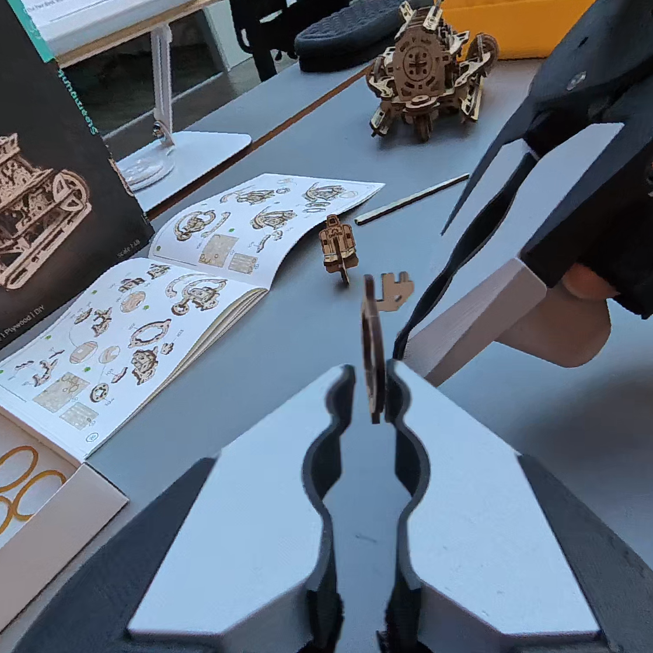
the surface at (224, 510)-the surface at (93, 474) closer to camera: The surface at (224, 510).
distance from camera to the surface at (265, 110): 66 cm.
camera range to the surface at (106, 339): 33 cm.
depth of the surface at (110, 331): 34 cm.
